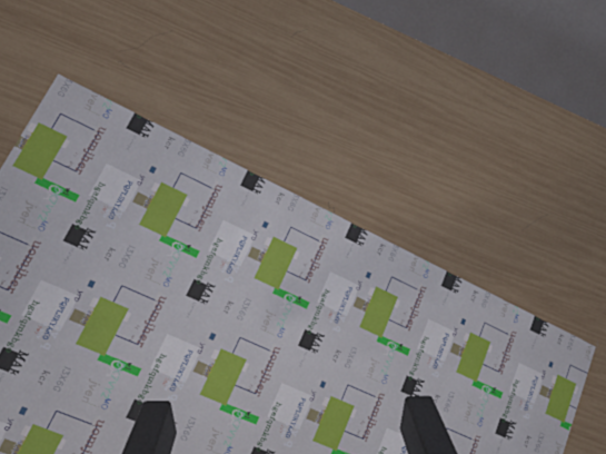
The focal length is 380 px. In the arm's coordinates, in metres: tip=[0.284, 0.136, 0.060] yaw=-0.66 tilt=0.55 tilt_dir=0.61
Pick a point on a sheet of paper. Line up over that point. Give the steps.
Sheet of paper: pixel (201, 323)
Going straight down, the gripper lands at: (269, 378)
Offset right in the image ≈ -0.030 m
Offset up in the image ≈ 0.025 m
Image right, in the arm's axes = (cos(yaw), sin(yaw)) = (cos(-0.66), sin(-0.66)) = (0.790, -0.613)
Image up, in the arm's axes = (-sin(yaw), cos(yaw)) = (0.613, 0.790)
Move = offset right * image right + offset up * image up = -0.030 * (0.790, -0.613) + 0.025 * (0.613, 0.790) = (-0.008, 0.038) m
Target = tip + move = (0.284, 0.136) + (-0.008, 0.038) = (0.276, 0.174) m
Length of the move = sqrt((-0.008)^2 + 0.038^2) = 0.039 m
Lined up to begin with (within 0.02 m)? 0.039 >= 0.02, so no
